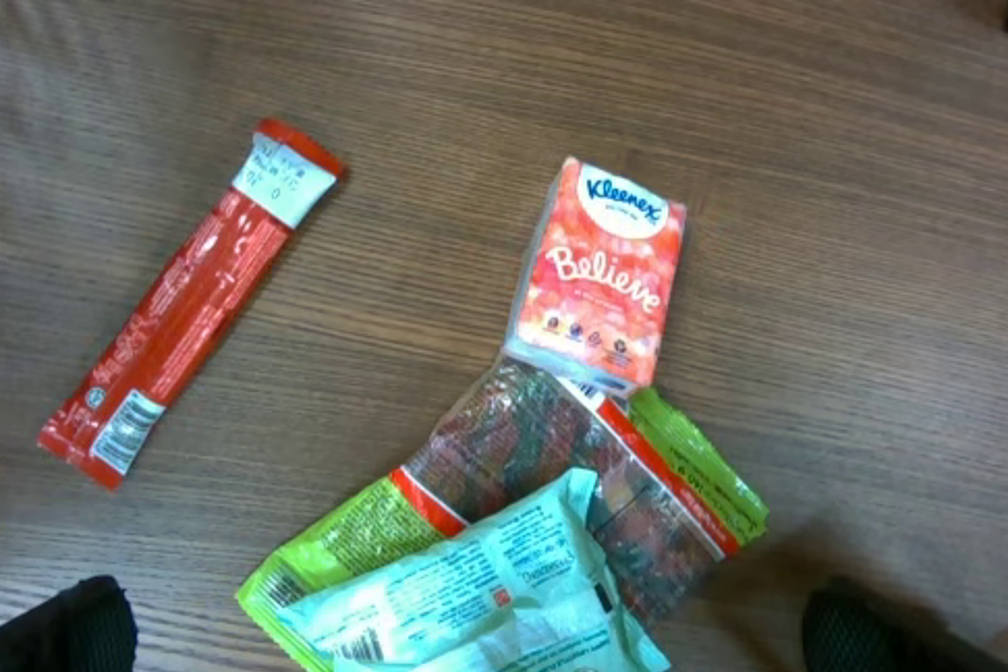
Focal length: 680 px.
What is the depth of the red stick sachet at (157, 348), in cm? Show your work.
True size ≈ 15.1 cm
Edge pixels: (75, 465), (308, 139)
Apparent size = sqrt((308 - 75)^2 + (465 - 139)^2) = 401 px
Distance from the camera = focal length * true size / apparent size = 680 * 15.1 / 401 = 25.6 cm
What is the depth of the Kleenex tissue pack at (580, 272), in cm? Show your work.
True size ≈ 5.2 cm
Edge pixels: (530, 256), (668, 301)
Apparent size = sqrt((668 - 530)^2 + (301 - 256)^2) = 145 px
Distance from the camera = focal length * true size / apparent size = 680 * 5.2 / 145 = 24.4 cm
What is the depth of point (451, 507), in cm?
25.7
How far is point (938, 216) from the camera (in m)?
0.290
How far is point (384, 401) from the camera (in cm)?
27.0
